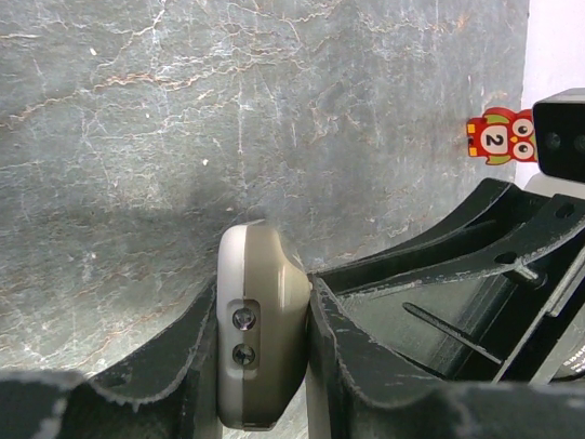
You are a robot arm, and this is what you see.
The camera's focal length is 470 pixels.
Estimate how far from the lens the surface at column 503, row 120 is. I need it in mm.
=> ~458 millimeters.
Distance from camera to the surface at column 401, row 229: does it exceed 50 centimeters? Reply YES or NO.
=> NO.
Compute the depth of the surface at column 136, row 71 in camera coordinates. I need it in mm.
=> ~171 millimeters.
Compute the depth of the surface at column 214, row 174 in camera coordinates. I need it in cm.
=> ~20.7 centimeters.
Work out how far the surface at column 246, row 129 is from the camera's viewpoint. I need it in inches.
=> ~8.7 inches.
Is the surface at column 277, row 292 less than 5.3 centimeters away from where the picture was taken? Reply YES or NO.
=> NO.
